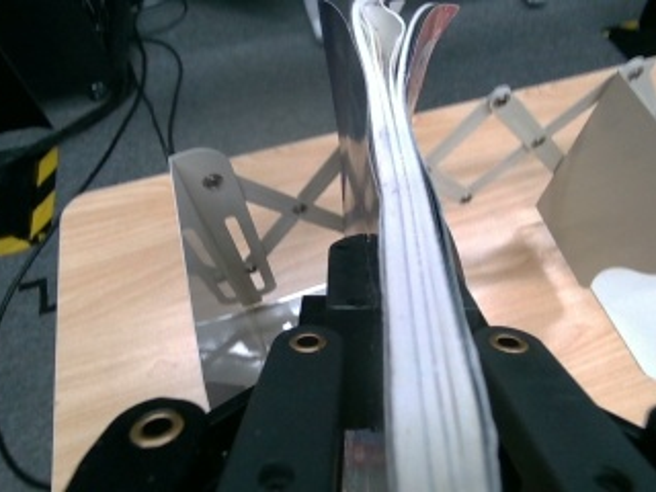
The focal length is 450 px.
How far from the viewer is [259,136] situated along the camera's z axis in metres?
1.27

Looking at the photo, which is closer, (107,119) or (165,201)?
(165,201)

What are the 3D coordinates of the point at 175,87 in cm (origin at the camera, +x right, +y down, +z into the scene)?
(-47.5, -49.3, 139.1)

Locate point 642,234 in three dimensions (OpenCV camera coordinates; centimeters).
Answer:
(17.6, -0.6, 24.2)

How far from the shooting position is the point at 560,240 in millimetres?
327

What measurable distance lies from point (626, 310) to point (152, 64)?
4.976ft

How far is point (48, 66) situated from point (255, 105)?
1.932 ft

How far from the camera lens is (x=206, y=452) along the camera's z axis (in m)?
0.06

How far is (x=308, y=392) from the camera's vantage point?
0.06 meters

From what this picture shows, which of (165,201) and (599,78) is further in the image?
(599,78)

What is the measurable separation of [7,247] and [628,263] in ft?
4.28

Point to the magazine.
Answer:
[394,124]

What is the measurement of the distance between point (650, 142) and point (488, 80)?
125.8cm

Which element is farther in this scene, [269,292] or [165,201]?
[165,201]

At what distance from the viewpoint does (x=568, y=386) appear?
0.205 feet

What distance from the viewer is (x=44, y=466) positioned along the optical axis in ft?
2.85

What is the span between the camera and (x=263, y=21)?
1.53 m

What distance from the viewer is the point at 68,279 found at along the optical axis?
36.2cm
